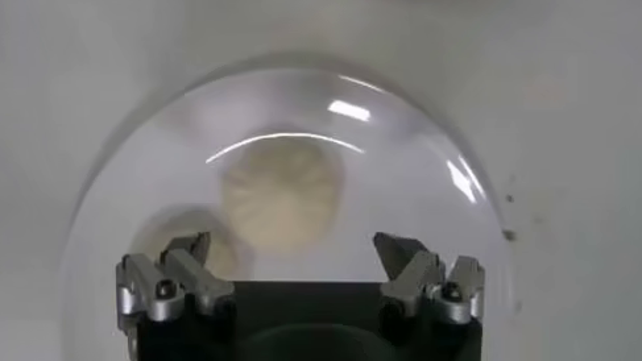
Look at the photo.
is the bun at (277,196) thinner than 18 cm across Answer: yep
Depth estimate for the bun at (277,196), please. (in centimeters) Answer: 30.7
